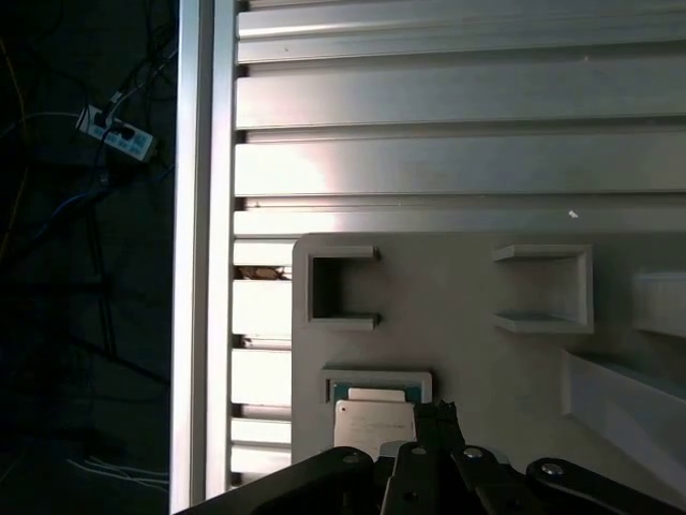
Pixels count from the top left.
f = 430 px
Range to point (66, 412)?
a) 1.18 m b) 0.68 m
a
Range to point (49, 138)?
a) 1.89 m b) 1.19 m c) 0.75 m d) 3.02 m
b
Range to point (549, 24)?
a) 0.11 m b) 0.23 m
b
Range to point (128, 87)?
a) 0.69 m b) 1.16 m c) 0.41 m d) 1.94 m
b
